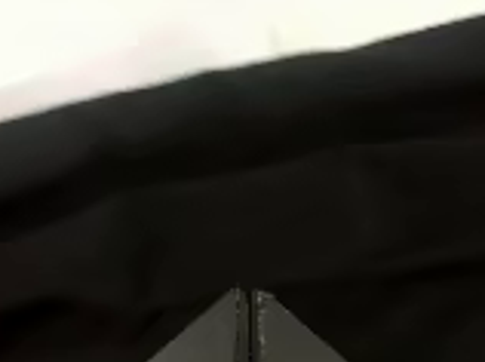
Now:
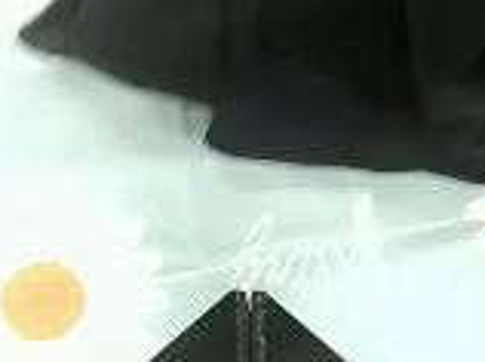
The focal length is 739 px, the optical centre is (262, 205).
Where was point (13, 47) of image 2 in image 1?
out of view
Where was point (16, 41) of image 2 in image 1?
out of view
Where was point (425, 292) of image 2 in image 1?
out of view
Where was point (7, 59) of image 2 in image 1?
out of view
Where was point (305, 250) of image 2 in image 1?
out of view
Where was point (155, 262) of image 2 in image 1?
out of view
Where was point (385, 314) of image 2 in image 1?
out of view
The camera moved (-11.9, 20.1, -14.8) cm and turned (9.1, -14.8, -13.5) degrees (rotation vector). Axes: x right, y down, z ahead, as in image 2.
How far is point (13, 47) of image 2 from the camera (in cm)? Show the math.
Match in image 1: out of view, so can't triangulate
Depth ≈ 34.2 cm
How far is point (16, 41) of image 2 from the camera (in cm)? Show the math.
Match in image 1: out of view, so can't triangulate
Depth ≈ 34.2 cm
